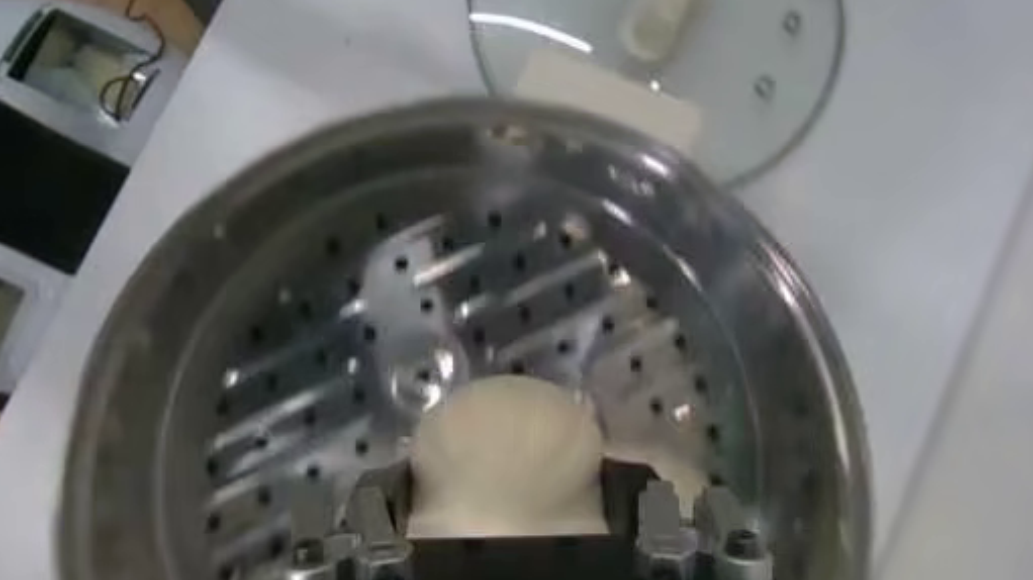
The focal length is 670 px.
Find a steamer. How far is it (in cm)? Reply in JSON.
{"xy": [304, 389], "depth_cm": 31.6}
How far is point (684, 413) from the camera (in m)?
0.328
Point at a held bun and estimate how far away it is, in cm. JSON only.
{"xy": [506, 459], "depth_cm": 22.6}
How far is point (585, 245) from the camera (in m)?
0.329
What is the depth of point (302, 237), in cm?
30.5
